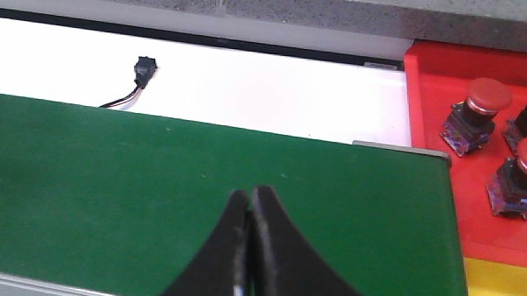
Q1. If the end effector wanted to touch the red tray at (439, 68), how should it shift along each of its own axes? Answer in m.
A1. The gripper should go 0.213 meters right, 0.064 meters down and 0.382 meters forward.

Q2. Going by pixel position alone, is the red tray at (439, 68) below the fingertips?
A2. No.

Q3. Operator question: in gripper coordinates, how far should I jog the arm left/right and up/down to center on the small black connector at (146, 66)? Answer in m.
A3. You'd move 0.122 meters left and 0.062 meters down.

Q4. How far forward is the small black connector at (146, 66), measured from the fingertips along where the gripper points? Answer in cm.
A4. Roughly 38.0 centimeters ahead of the tips.

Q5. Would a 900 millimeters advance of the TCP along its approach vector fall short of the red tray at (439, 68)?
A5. No.

